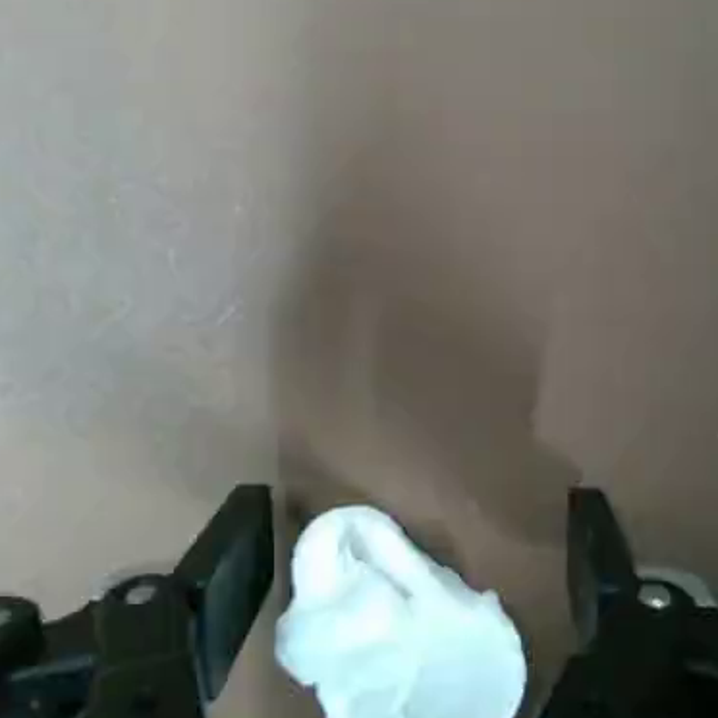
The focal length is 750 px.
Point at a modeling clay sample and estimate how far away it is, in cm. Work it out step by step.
Pixel: (398, 641)
Endpoints: (280, 616), (508, 616)
Size in the image = 508 - 280 = 228 px
Real size ≈ 4.4 cm
Distance from the camera = focal length · real size / size in the image = 750 · 4.4 / 228 = 14.5 cm
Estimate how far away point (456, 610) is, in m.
0.145
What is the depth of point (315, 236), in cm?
14.5
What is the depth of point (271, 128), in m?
0.140
